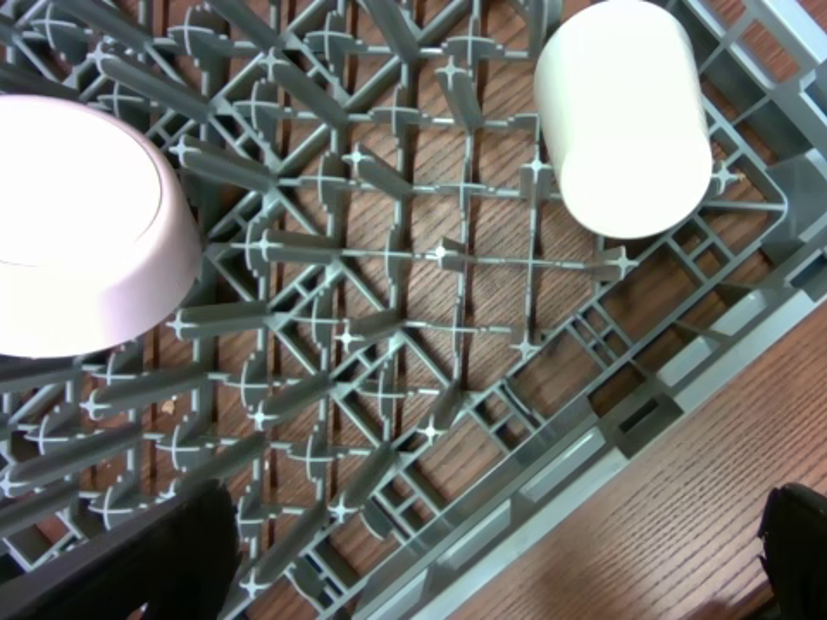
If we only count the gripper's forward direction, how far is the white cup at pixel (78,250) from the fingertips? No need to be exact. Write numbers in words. One hundred forty-four millimetres
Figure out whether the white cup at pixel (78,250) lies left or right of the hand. Left
